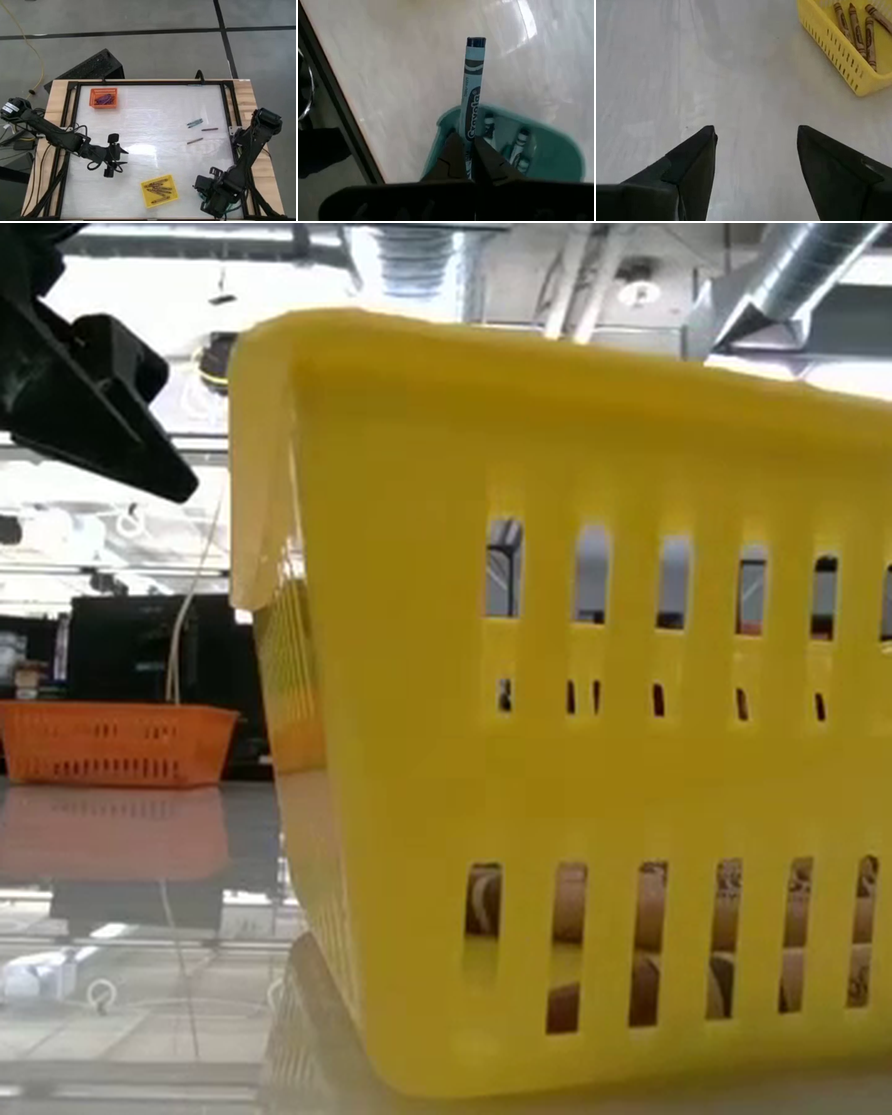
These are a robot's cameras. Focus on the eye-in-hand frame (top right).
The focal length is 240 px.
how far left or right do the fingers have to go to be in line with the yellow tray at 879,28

Right 16.2 cm.

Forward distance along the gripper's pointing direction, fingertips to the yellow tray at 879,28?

19.6 cm.

